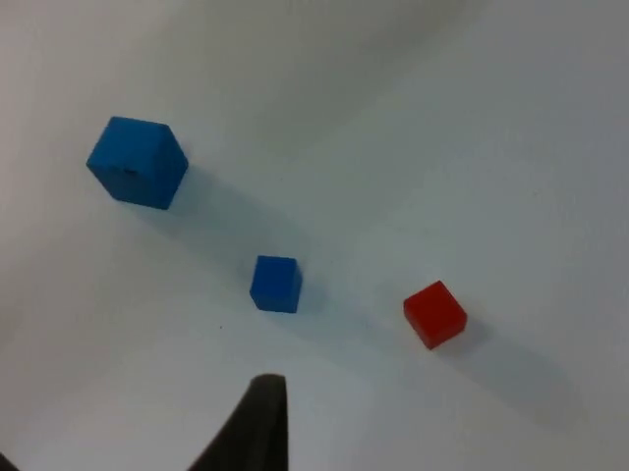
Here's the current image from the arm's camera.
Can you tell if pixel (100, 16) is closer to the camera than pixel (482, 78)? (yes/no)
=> No
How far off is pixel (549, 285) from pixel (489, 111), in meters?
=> 0.156 metres
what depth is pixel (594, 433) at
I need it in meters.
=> 0.355 metres
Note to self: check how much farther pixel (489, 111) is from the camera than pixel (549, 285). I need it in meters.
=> 0.077 metres
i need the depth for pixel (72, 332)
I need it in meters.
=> 0.430 metres
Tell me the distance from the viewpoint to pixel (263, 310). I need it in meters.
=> 0.419 metres
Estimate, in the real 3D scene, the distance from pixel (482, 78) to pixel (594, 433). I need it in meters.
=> 0.289 metres
